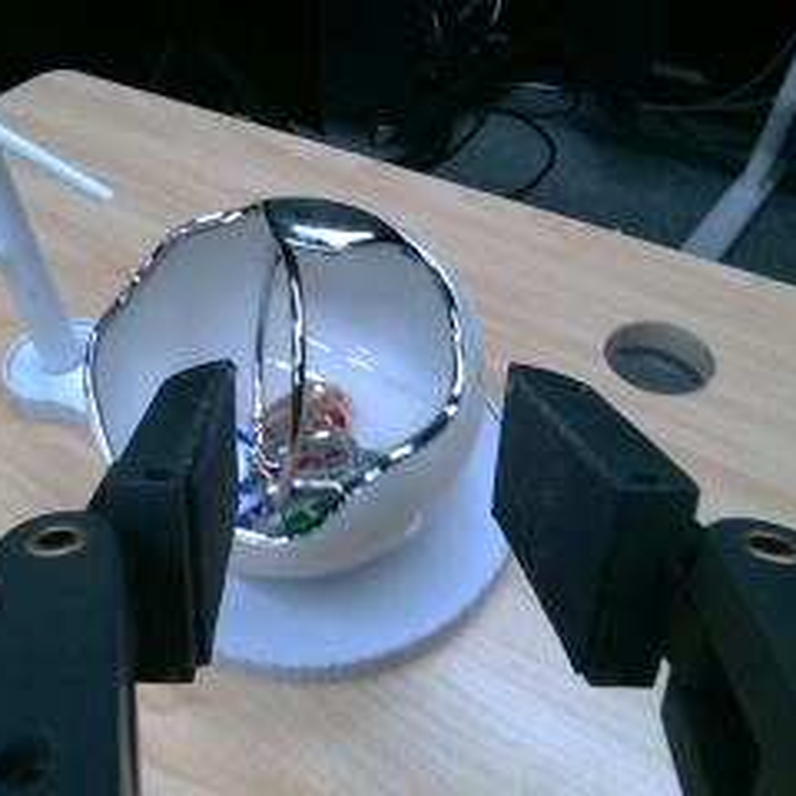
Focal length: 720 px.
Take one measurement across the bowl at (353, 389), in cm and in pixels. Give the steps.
Actual size ≈ 13.5 cm
Edges: (157, 252), (433, 505)
Apparent size = √((433 - 157)² + (505 - 252)²) = 374 px
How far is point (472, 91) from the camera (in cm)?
174.5
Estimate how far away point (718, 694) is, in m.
0.07
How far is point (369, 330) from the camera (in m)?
0.29
